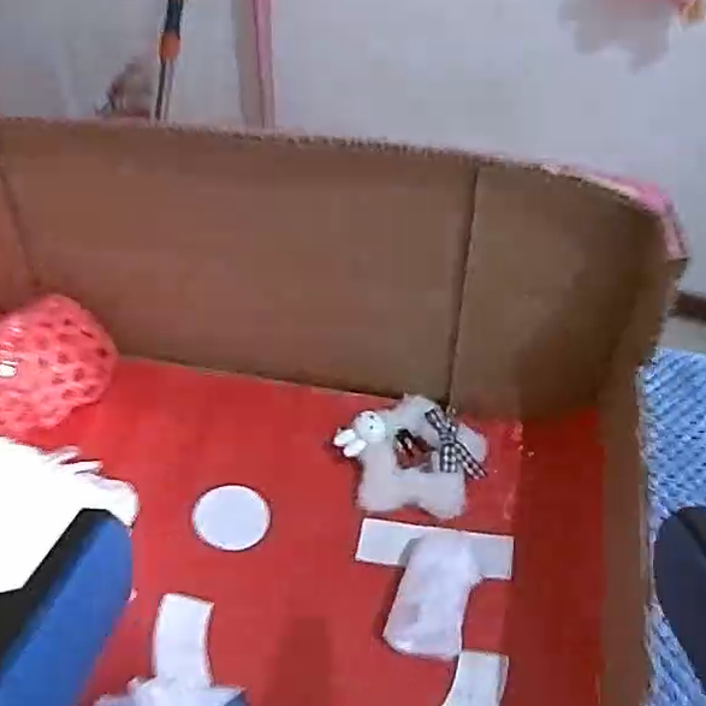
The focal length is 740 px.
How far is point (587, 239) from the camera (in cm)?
27.0
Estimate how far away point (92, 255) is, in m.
0.32
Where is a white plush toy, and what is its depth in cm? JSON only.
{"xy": [438, 482], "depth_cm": 31.0}
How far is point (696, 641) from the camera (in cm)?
9.0
